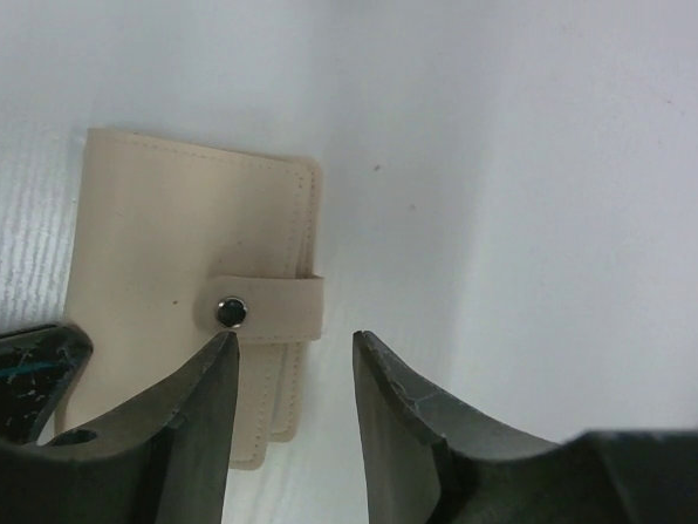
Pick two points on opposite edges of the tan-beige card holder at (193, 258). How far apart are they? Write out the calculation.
True size: about 8.7 cm
Edges: (68, 285), (321, 317)
Size in the image = sqrt((321 - 68)^2 + (317 - 285)^2) = 255 px
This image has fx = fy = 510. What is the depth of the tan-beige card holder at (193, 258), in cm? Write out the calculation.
Depth = focal length * true size / size in the image = 510 * 8.7 / 255 = 17.4 cm
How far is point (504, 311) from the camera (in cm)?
20.8
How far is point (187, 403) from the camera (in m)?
0.090
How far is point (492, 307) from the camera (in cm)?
20.7
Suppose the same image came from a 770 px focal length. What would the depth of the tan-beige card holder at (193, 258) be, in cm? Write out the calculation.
Depth = focal length * true size / size in the image = 770 * 8.7 / 255 = 26.3 cm
